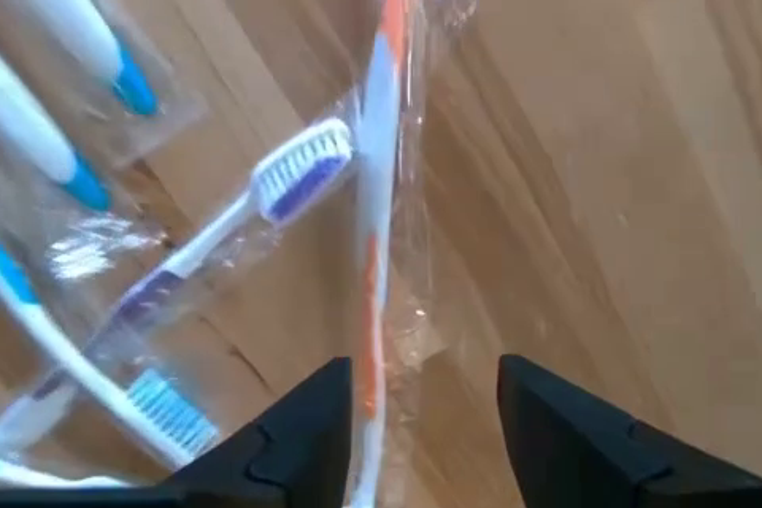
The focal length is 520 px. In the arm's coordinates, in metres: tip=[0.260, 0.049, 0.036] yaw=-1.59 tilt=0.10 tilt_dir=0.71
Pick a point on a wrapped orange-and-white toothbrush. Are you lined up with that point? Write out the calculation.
Wrapped orange-and-white toothbrush: at (373, 253)
Spot straight below the gripper: (431, 300)
Offset right in the image ≈ -0.017 m
Offset up in the image ≈ 0.016 m
Image right, in the arm's axes = (cos(yaw), sin(yaw)) = (cos(-1.59), sin(-1.59)) = (-0.019, -1.000)
Image up, in the arm's axes = (-sin(yaw), cos(yaw)) = (1.000, -0.019)
Move = offset right * image right + offset up * image up = -0.017 * (-0.019, -1.000) + 0.016 * (1.000, -0.019) = (0.016, 0.017) m
Target = tip + move = (0.260, 0.049) + (0.016, 0.017) = (0.276, 0.066) m
Distance to move = sqrt(0.016^2 + 0.017^2) = 0.023 m
Lined up (within 0.02 m)? 0.023 >= 0.02, so no
